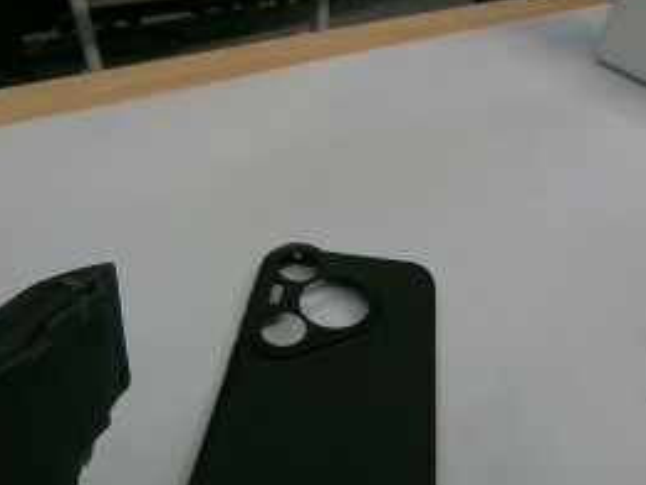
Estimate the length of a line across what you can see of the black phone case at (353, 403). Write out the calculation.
True size ≈ 7.7 cm
Endpoints: (216, 403), (434, 403)
Apparent size = 434 − 216 = 218 px
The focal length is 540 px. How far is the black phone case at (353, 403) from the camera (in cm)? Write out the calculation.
Distance = focal length × true size / apparent size = 540 × 7.7 / 218 = 19.1 cm
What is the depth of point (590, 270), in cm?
26.2
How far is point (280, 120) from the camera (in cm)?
34.7
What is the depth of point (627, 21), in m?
0.407
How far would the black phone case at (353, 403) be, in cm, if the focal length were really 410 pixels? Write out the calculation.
Distance = focal length × true size / apparent size = 410 × 7.7 / 218 = 14.5 cm
